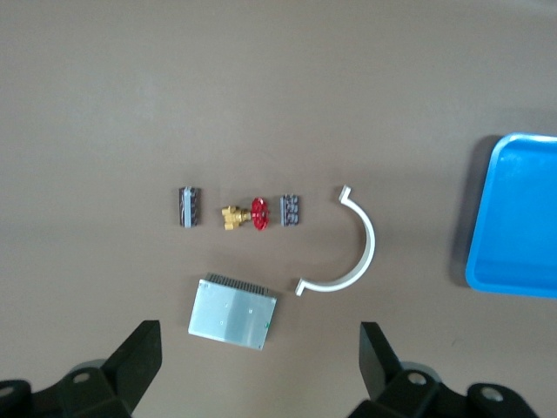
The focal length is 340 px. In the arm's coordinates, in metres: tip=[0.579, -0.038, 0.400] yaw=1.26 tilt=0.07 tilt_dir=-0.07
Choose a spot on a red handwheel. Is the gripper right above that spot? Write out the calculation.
Red handwheel: pixel (259, 211)
Spot straight below the gripper: (271, 211)
Error right in the image: about -0.017 m
Error up in the image: about 0.007 m
Image right, in the arm's axes = (cos(yaw), sin(yaw)) = (cos(1.26), sin(1.26)) = (0.306, 0.952)
Image up, in the arm's axes = (-sin(yaw), cos(yaw)) = (-0.952, 0.306)
Move = error right * image right + error up * image up = -0.017 * (0.306, 0.952) + 0.007 * (-0.952, 0.306) = (-0.012, -0.014) m
New position = tip + move = (0.579, -0.038) + (-0.012, -0.014) = (0.567, -0.052) m
Distance to move = sqrt((-0.012)^2 + (-0.014)^2) = 0.018 m
Lined up (within 0.02 m)? 0.018 < 0.02, so yes
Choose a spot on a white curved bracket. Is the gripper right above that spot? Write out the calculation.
White curved bracket: pixel (351, 278)
Spot straight below the gripper: (271, 211)
Error right in the image: about 0.132 m
Error up in the image: about -0.112 m
Image right, in the arm's axes = (cos(yaw), sin(yaw)) = (cos(1.26), sin(1.26)) = (0.306, 0.952)
Image up, in the arm's axes = (-sin(yaw), cos(yaw)) = (-0.952, 0.306)
Move = error right * image right + error up * image up = 0.132 * (0.306, 0.952) + (-0.112) * (-0.952, 0.306) = (0.147, 0.091) m
New position = tip + move = (0.579, -0.038) + (0.147, 0.091) = (0.726, 0.053) m
Distance to move = sqrt(0.147^2 + 0.091^2) = 0.173 m
Lined up (within 0.02 m)? 0.173 >= 0.02, so no
